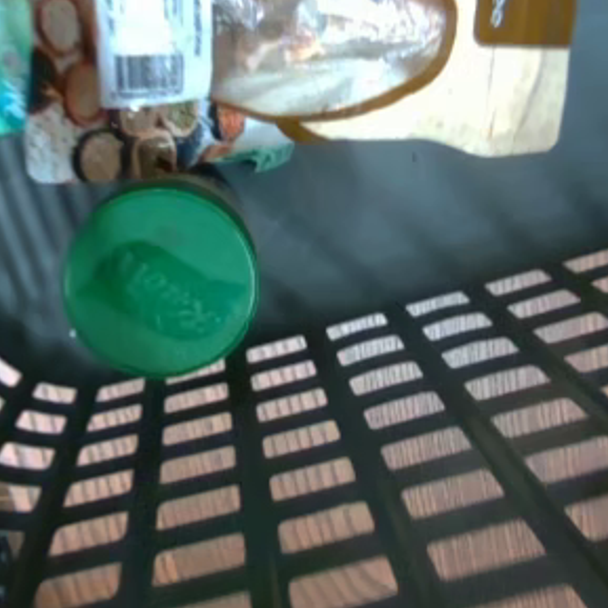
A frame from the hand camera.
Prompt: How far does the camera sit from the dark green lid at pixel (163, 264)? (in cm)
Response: 22.5 centimetres.

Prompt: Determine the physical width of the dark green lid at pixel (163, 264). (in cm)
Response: 6.4 centimetres.

